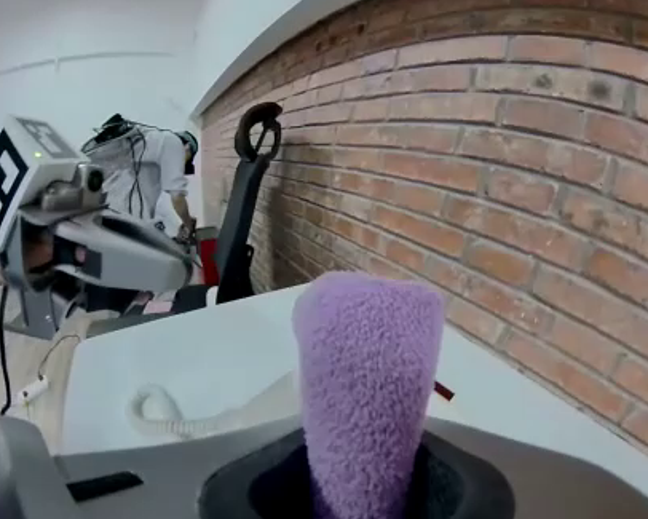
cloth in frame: yes
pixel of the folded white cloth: not in this picture
